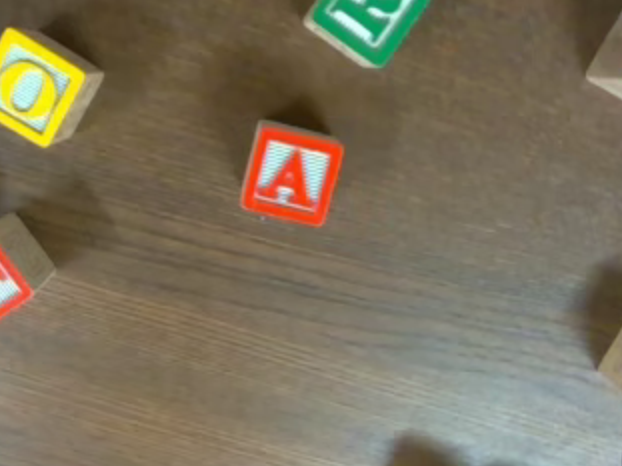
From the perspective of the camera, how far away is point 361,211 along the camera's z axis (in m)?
0.264

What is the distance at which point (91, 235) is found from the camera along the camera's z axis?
257 millimetres

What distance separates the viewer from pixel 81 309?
0.868 ft

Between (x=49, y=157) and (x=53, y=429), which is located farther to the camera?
(x=53, y=429)

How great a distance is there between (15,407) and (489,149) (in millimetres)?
226

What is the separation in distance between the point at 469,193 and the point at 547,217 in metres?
0.034

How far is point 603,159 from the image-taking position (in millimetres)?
267

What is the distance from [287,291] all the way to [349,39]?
10.6cm

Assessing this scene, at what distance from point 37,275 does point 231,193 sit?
0.081 m

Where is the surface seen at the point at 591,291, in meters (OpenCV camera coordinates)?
(0.117, 0.024, 0.281)

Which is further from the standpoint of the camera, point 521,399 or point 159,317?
point 521,399

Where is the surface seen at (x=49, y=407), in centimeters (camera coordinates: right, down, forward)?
(-11.3, 7.5, 27.4)

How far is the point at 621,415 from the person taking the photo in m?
0.296

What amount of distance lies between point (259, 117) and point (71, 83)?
0.235ft

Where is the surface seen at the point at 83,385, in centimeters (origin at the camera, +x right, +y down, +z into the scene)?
(-9.8, 6.5, 27.3)

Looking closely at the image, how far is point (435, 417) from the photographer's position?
28.9 centimetres

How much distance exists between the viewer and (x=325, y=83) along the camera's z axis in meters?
0.250

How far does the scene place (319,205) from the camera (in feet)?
0.755

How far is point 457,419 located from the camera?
0.290m

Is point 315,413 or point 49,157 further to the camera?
point 315,413

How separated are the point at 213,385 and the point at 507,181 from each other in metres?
0.148
